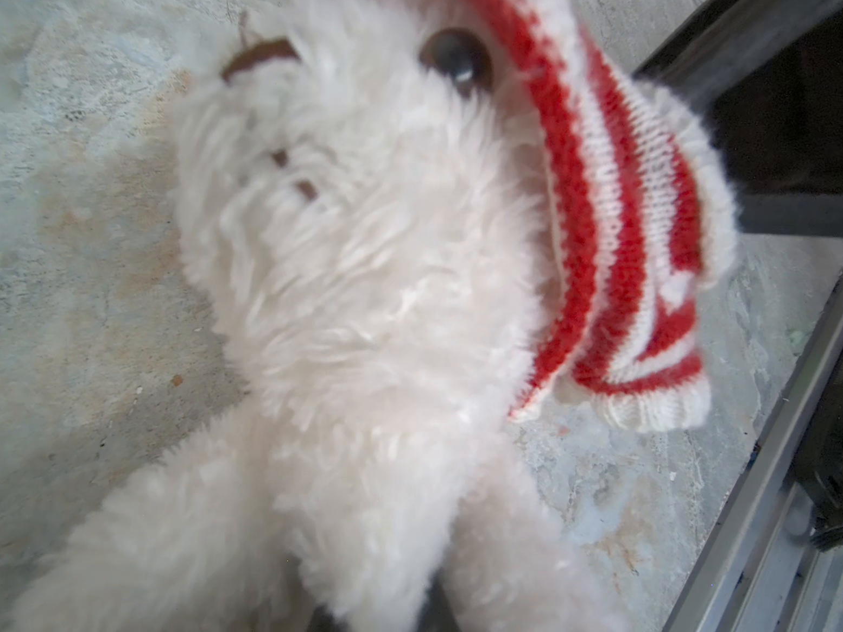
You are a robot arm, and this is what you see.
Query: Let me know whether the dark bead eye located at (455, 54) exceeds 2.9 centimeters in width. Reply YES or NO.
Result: NO
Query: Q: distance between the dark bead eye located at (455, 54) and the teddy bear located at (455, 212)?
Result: About 28 millimeters apart.
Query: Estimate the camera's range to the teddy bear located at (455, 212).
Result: Looks like 66 millimeters.
